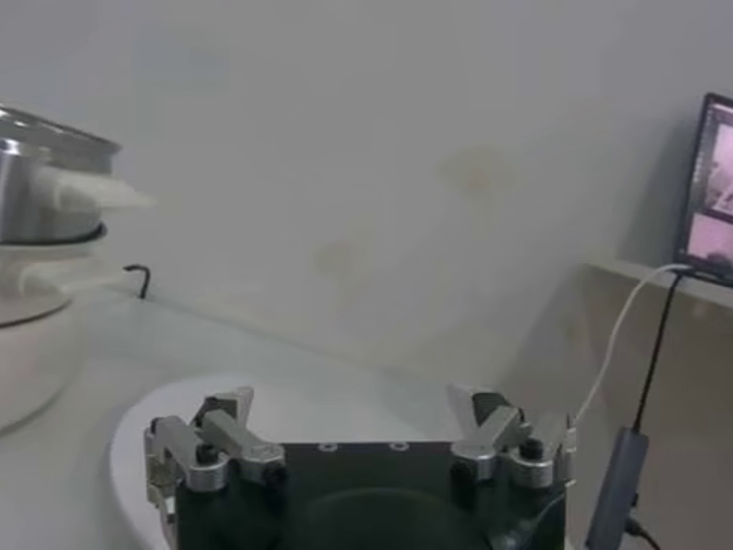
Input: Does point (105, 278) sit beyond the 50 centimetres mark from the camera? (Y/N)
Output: N.
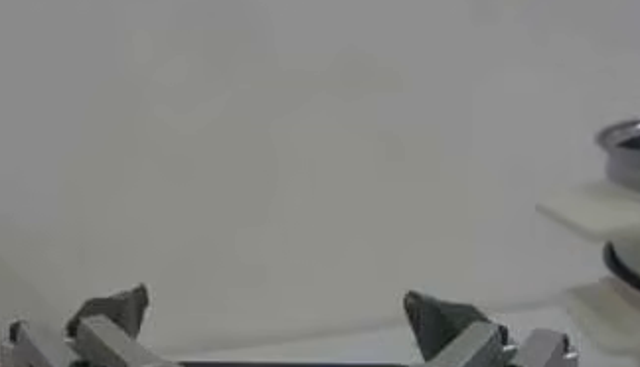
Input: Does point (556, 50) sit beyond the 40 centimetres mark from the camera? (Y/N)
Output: Y.
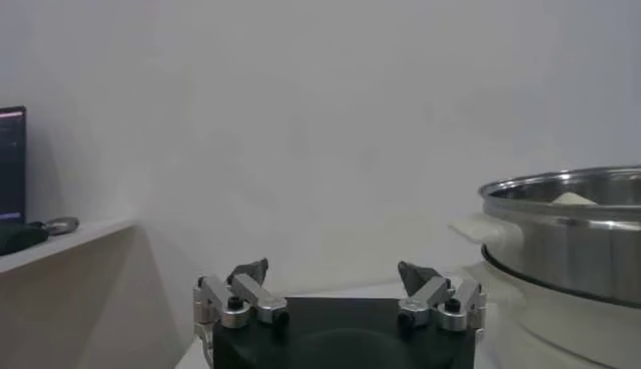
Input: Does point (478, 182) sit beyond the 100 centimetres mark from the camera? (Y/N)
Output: N.
